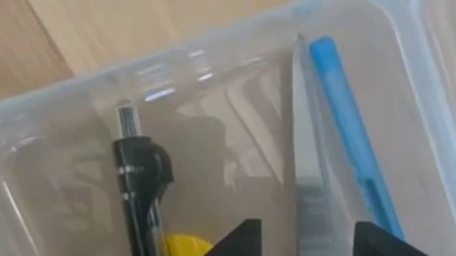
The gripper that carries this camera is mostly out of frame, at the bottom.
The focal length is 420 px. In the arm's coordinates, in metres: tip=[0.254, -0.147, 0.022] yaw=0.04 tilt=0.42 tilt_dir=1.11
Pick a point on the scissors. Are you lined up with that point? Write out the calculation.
Scissors: at (312, 220)
Spot straight below the gripper: (281, 236)
Error right in the picture ≈ 0.010 m
Error up in the picture ≈ 0.005 m
Picture right, in the arm's axes = (cos(yaw), sin(yaw)) = (cos(0.04), sin(0.04)) = (0.999, 0.040)
Picture up, in the arm's axes = (-sin(yaw), cos(yaw)) = (-0.040, 0.999)
Move = error right × picture right + error up × picture up = 0.010 × (0.999, 0.040) + 0.005 × (-0.040, 0.999) = (0.010, 0.005) m
Target = tip + move = (0.254, -0.147) + (0.010, 0.005) = (0.264, -0.142) m
Distance to move = √(0.010² + 0.005²) = 0.011 m
Lined up (within 0.02 m)? 0.011 < 0.02, so yes
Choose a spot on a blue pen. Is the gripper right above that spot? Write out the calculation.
Blue pen: at (355, 140)
Spot straight below the gripper: (281, 236)
Error right in the picture ≈ 0.025 m
Error up in the picture ≈ 0.032 m
Picture right, in the arm's axes = (cos(yaw), sin(yaw)) = (cos(0.04), sin(0.04)) = (0.999, 0.040)
Picture up, in the arm's axes = (-sin(yaw), cos(yaw)) = (-0.040, 0.999)
Move = error right × picture right + error up × picture up = 0.025 × (0.999, 0.040) + 0.032 × (-0.040, 0.999) = (0.024, 0.033) m
Target = tip + move = (0.254, -0.147) + (0.024, 0.033) = (0.278, -0.114) m
Distance to move = √(0.024² + 0.033²) = 0.041 m
Lined up (within 0.02 m)? 0.041 ≥ 0.02, so no
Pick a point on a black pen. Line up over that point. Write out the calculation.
Black pen: at (138, 207)
Spot straight below the gripper: (281, 236)
Error right in the picture ≈ -0.045 m
Error up in the picture ≈ 0.010 m
Picture right, in the arm's axes = (cos(yaw), sin(yaw)) = (cos(0.04), sin(0.04)) = (0.999, 0.040)
Picture up, in the arm's axes = (-sin(yaw), cos(yaw)) = (-0.040, 0.999)
Move = error right × picture right + error up × picture up = -0.045 × (0.999, 0.040) + 0.010 × (-0.040, 0.999) = (-0.045, 0.008) m
Target = tip + move = (0.254, -0.147) + (-0.045, 0.008) = (0.209, -0.139) m
Distance to move = √((-0.045)² + 0.008²) = 0.046 m
Lined up to begin with (within 0.02 m)? 0.046 ≥ 0.02, so no
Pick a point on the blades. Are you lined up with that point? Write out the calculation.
Blades: at (303, 140)
Spot straight below the gripper: (281, 236)
Error right in the picture ≈ 0.006 m
Error up in the picture ≈ 0.032 m
Picture right, in the arm's axes = (cos(yaw), sin(yaw)) = (cos(0.04), sin(0.04)) = (0.999, 0.040)
Picture up, in the arm's axes = (-sin(yaw), cos(yaw)) = (-0.040, 0.999)
Move = error right × picture right + error up × picture up = 0.006 × (0.999, 0.040) + 0.032 × (-0.040, 0.999) = (0.005, 0.032) m
Target = tip + move = (0.254, -0.147) + (0.005, 0.032) = (0.259, -0.115) m
Distance to move = √(0.005² + 0.032²) = 0.032 m
Lined up (within 0.02 m)? 0.032 ≥ 0.02, so no
